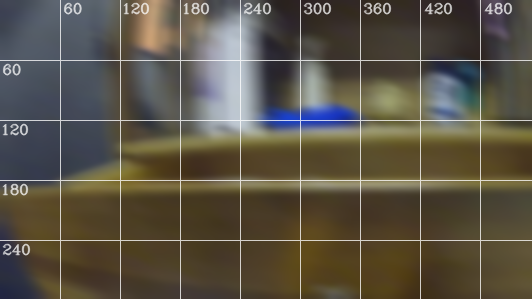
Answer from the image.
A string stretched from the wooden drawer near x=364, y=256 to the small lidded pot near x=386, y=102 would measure 0.460 meters.
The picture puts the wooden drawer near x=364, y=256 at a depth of 0.120 meters.
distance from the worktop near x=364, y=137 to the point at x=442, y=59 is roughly 0.424 meters
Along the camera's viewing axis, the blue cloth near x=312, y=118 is 0.492 meters out.
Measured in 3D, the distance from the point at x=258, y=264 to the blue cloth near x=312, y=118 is 0.383 meters.
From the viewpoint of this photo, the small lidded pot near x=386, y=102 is 0.524 meters away.
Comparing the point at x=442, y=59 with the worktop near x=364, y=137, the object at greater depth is the point at x=442, y=59.
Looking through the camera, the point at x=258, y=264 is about 0.133 meters away.
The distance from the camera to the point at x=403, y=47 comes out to 0.572 meters.
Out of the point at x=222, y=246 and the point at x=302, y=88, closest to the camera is the point at x=222, y=246.
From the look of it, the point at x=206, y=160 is 0.392 meters from the camera.
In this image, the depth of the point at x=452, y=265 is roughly 0.109 meters.
